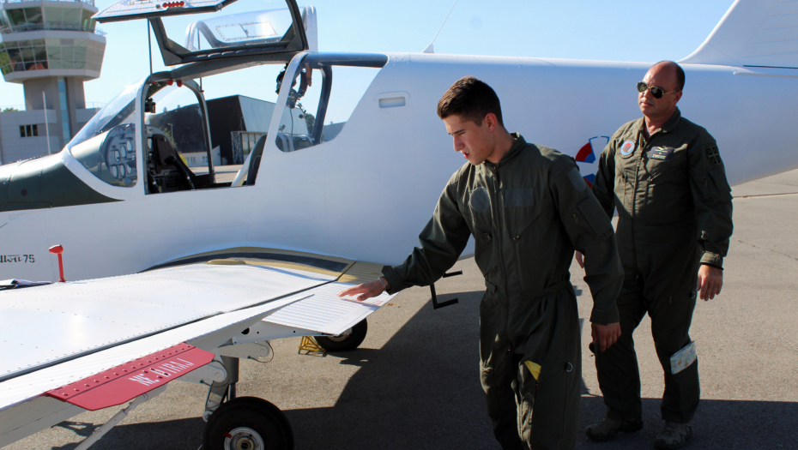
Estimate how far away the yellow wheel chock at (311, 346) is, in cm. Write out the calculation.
Edge pixels: (298, 350), (325, 350)
Actual size ≈ 24.0 cm
Size in pixels = 325 − 298 = 27 px
Focal length ≈ 500 px
Distance from the camera = focal length × actual size / size in pixels = 500 × 24.0 / 27 = 444.4 cm
